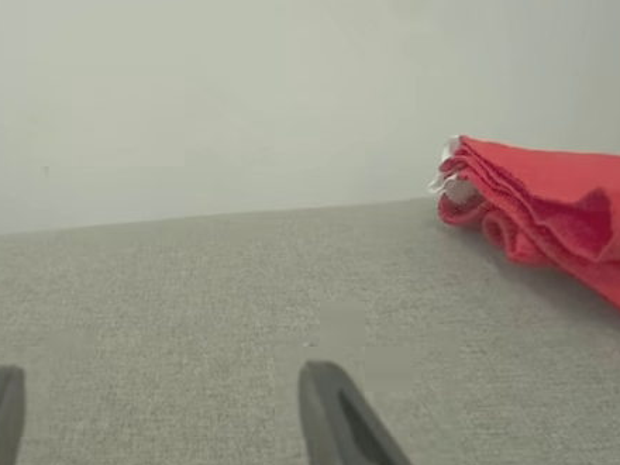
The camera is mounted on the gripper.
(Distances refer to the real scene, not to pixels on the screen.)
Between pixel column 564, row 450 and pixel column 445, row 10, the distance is 16.3in.
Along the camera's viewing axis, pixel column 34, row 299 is 12.6in out.
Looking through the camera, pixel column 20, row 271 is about 13.9in away.
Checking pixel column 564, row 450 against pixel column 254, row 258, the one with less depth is pixel column 564, row 450.
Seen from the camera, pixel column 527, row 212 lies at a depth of 12.9in.
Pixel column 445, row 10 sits 22.6in from the camera.
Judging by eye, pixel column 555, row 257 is 12.4in from the camera.
